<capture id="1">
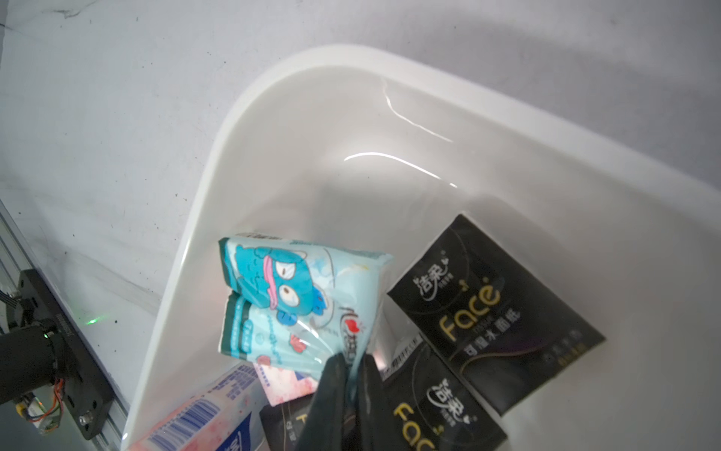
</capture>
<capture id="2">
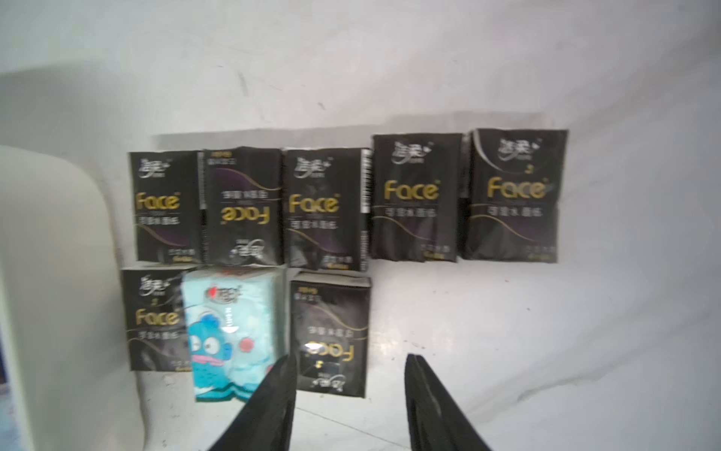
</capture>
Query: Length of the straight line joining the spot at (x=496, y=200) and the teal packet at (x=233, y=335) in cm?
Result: Approx. 15.2 centimetres.
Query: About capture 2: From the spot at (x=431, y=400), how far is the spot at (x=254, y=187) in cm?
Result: Approx. 12.0 centimetres.
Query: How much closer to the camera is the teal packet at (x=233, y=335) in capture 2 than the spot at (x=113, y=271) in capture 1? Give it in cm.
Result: 10.6 centimetres.
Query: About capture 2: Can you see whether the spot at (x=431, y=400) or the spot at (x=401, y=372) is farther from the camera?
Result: The spot at (x=401, y=372).
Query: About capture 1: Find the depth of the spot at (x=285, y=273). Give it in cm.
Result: Approx. 8.7 centimetres.
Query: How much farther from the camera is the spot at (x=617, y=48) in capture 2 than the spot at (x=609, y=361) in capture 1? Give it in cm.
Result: 2.9 centimetres.
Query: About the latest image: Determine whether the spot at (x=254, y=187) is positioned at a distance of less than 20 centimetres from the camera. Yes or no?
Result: Yes.
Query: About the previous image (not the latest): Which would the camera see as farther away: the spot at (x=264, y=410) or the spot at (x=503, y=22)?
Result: The spot at (x=264, y=410).
